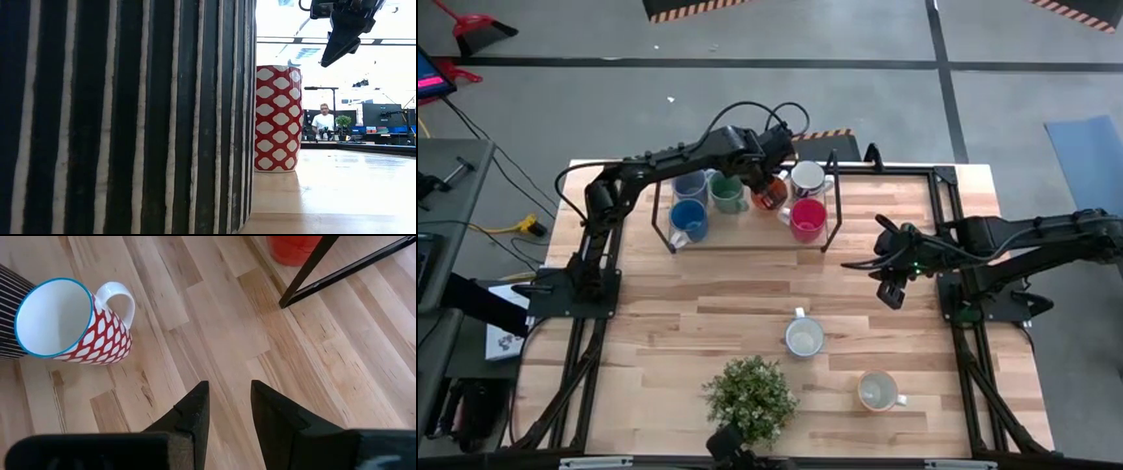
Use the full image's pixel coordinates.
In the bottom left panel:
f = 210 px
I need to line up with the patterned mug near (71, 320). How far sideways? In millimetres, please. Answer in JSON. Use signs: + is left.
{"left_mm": 174}

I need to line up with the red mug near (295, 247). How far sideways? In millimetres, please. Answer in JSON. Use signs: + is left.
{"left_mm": -87}

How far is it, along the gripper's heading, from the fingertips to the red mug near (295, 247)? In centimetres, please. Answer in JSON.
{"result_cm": 17.8}

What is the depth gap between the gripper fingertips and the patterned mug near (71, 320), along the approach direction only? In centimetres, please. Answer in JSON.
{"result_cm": 14.5}

